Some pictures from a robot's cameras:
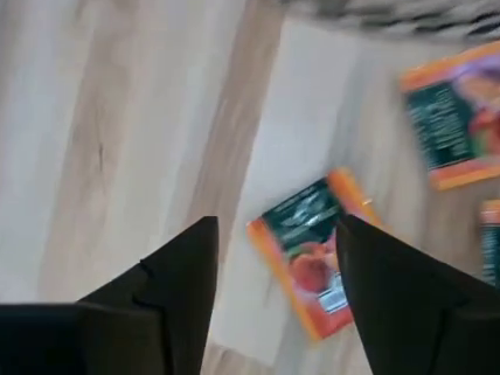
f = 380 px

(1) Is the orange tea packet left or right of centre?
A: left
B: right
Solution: B
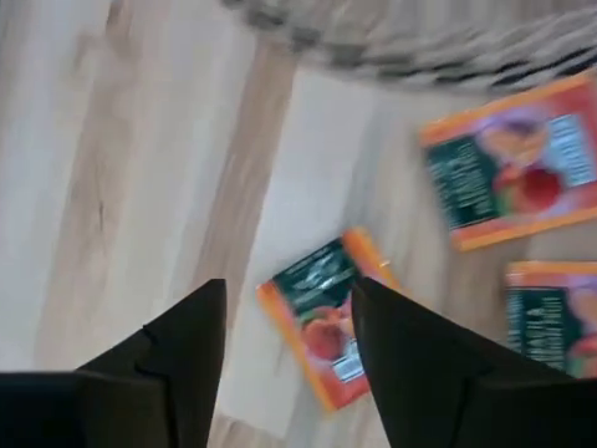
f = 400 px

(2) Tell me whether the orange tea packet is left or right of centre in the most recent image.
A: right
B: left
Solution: A
